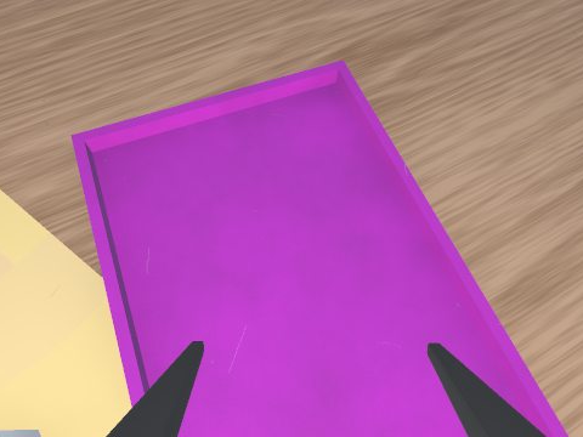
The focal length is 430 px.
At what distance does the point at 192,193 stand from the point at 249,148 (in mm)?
44

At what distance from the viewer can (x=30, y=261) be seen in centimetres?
22.3

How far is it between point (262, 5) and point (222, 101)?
0.110m

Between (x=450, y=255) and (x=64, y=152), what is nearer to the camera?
(x=450, y=255)

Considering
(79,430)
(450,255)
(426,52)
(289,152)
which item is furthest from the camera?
(426,52)

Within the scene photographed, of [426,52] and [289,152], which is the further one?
[426,52]

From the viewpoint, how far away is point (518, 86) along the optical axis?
0.294 m

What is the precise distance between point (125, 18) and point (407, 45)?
0.663ft

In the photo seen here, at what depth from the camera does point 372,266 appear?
227 millimetres

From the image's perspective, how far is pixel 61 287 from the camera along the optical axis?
218mm

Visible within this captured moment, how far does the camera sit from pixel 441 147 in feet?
0.883

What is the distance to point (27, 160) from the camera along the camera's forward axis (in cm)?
25.3

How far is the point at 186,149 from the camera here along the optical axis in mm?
254

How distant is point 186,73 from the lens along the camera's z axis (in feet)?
0.941

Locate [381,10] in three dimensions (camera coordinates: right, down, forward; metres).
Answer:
(0.067, -0.155, 0.321)

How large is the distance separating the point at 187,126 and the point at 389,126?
126mm

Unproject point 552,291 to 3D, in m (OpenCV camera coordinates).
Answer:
(0.139, 0.039, 0.231)
